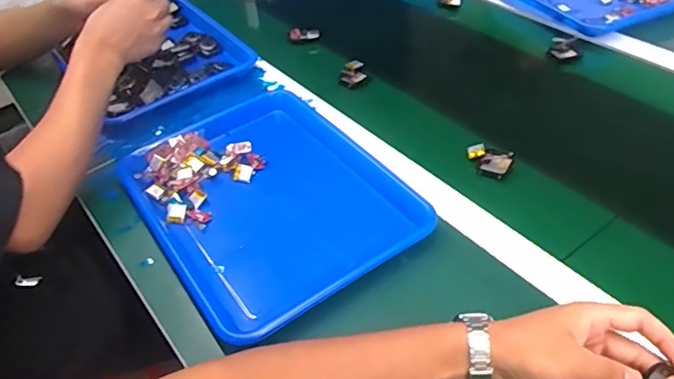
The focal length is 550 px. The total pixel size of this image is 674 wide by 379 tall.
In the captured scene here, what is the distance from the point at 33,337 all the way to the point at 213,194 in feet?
1.06

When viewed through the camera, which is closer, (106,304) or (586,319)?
(586,319)

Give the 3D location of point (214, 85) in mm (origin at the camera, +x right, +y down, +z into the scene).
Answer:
(-174, -148, 784)

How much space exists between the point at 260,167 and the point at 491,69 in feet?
2.98

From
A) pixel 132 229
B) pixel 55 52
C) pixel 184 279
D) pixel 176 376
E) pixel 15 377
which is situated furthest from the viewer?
pixel 55 52

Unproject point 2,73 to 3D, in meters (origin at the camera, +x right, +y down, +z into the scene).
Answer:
(-0.537, -0.186, 0.883)

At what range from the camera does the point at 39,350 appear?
2.360 ft

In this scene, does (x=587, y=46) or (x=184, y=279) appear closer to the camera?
(x=184, y=279)

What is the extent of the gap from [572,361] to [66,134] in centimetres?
55.3

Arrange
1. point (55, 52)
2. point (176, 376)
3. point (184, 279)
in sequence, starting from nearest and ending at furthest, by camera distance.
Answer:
point (176, 376)
point (184, 279)
point (55, 52)

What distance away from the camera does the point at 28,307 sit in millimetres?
727

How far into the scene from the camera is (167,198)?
24.81 inches

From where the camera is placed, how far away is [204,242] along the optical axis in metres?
0.59

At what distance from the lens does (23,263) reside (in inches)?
28.21

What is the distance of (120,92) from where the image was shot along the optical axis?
0.76 metres

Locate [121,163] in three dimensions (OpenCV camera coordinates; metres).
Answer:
(-0.261, -0.031, 0.667)

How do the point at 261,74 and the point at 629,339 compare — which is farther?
the point at 261,74

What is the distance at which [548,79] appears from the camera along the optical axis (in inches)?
52.94

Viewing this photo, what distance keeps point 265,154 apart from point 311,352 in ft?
1.01

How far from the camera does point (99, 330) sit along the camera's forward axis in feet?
2.46

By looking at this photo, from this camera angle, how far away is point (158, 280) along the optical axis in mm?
563

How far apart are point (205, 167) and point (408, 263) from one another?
269mm

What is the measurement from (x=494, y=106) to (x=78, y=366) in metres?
1.12
